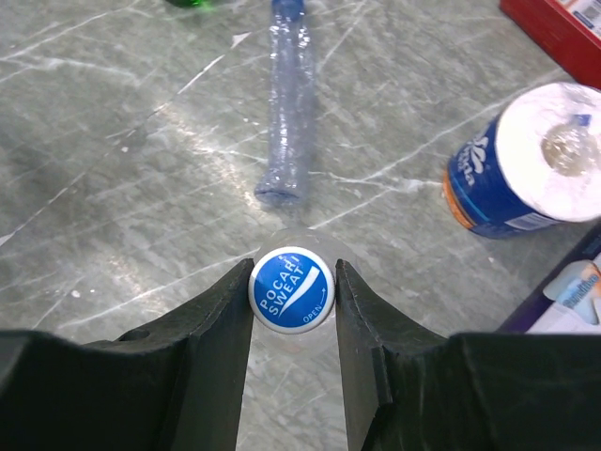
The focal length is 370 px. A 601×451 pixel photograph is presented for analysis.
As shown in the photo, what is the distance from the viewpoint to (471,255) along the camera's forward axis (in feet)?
1.148

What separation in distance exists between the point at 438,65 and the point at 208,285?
0.320 meters

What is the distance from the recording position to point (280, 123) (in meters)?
0.367

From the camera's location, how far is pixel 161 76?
0.373 m

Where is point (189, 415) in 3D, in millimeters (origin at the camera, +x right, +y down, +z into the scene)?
(-22, 36, 69)

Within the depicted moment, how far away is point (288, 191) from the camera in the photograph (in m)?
0.355

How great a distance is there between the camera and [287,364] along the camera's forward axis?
32.9 centimetres

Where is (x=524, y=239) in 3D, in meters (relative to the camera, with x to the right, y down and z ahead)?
(0.209, 0.015, 0.354)

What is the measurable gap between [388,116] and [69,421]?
37.1 cm

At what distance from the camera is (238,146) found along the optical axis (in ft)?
1.188

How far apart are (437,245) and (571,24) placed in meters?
0.248

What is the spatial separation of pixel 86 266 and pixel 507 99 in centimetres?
44.5

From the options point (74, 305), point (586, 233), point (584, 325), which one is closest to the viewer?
point (584, 325)

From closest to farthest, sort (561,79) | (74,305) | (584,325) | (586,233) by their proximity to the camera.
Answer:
1. (584,325)
2. (74,305)
3. (586,233)
4. (561,79)

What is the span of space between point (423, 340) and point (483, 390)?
42 mm

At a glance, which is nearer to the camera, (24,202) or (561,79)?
(24,202)

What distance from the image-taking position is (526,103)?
26.6cm

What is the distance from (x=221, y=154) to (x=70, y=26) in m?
0.213

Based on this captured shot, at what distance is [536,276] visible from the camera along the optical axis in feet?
1.141

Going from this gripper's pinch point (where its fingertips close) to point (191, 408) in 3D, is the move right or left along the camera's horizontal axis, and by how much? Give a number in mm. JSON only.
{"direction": "left", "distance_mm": 17}

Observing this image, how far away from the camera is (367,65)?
1.247 ft

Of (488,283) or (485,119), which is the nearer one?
(488,283)

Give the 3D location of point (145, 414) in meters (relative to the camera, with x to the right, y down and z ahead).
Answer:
(-0.025, 0.030, 0.057)

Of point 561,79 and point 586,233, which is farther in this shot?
point 561,79

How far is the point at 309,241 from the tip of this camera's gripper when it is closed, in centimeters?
19.7

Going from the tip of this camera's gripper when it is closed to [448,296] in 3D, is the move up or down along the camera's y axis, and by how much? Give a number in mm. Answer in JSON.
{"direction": "down", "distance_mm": 49}

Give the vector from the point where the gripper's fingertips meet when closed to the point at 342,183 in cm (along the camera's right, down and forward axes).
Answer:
(3.9, -5.7, 20.9)
